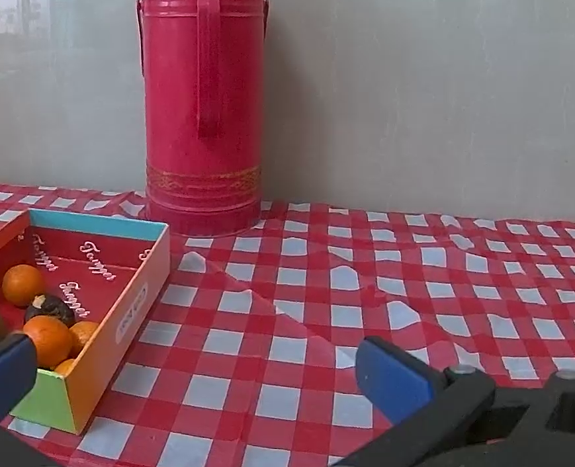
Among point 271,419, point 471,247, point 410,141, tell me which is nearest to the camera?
point 271,419

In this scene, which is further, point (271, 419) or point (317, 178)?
point (317, 178)

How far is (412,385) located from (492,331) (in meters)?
0.39

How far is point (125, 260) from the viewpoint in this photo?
0.50 meters

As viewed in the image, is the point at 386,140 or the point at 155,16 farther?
the point at 386,140

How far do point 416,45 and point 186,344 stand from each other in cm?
49.2

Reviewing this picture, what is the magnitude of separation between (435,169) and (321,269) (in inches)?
10.75

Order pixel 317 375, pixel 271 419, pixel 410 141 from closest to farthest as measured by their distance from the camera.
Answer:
pixel 271 419 → pixel 317 375 → pixel 410 141

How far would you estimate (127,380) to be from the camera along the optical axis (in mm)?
355

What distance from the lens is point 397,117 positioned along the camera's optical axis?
66.9 cm

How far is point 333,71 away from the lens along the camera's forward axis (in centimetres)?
65.1

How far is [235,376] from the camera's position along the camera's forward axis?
1.231 ft

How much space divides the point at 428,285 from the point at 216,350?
24.7cm

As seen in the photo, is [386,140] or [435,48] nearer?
[435,48]

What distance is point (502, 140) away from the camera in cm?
67.2

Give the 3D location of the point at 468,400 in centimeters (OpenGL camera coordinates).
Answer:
(3.4, -3.0, -8.1)

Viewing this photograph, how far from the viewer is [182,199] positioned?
57.0 cm

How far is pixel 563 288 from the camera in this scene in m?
0.53

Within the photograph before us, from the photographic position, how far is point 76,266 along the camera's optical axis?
49.2cm

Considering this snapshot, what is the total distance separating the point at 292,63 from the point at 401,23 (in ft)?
0.54

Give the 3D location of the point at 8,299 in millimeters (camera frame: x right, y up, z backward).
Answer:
(-256, -63, -403)

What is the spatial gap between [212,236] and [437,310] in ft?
0.91

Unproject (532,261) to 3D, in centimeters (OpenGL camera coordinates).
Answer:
(32.0, -3.7, -58.3)
